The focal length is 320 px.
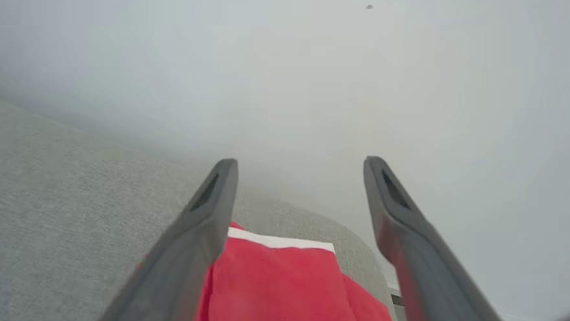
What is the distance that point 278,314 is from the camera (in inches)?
8.58

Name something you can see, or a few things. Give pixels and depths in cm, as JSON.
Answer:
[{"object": "pale wall", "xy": [350, 30], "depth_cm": 37.2}, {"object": "red garment", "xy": [279, 305], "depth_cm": 22.3}]

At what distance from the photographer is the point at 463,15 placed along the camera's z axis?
0.351 meters

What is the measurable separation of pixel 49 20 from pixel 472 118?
55.9 cm

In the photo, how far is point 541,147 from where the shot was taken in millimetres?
443

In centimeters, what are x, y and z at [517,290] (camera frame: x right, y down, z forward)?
(51.4, 28.8, 65.6)

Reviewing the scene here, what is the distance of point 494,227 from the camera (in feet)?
1.800

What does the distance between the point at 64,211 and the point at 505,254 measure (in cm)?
70.7

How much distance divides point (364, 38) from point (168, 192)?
0.918ft

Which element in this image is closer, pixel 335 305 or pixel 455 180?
pixel 335 305

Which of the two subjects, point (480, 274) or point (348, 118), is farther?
point (480, 274)

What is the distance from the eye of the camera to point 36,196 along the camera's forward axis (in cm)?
23.8

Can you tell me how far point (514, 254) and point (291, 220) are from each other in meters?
0.520

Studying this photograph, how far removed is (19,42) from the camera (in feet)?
1.349

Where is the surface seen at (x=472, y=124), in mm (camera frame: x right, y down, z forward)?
(267, -52, 432)

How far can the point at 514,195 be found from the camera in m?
0.501

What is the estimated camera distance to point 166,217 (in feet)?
0.895

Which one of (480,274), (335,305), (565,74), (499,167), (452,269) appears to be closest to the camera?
(452,269)
